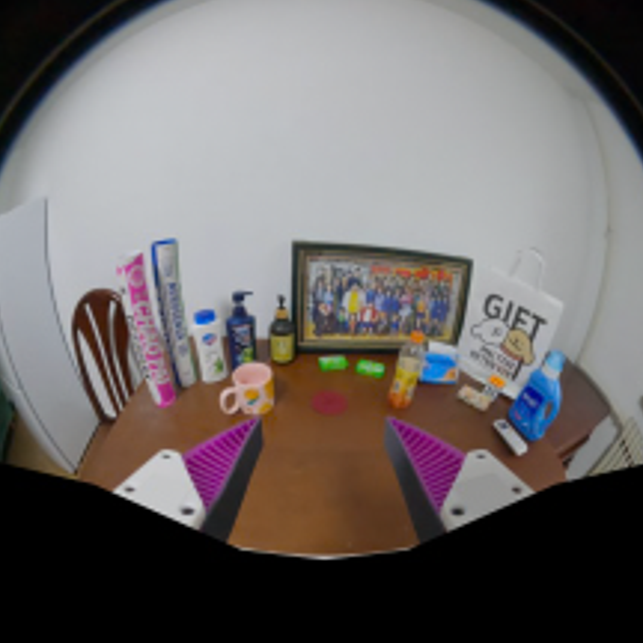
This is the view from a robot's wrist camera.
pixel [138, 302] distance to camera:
449 mm
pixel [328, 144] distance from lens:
683 mm
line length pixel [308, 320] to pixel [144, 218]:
712 mm
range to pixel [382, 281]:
817 mm
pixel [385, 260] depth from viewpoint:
800 mm
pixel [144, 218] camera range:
720 mm
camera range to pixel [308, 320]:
834 mm
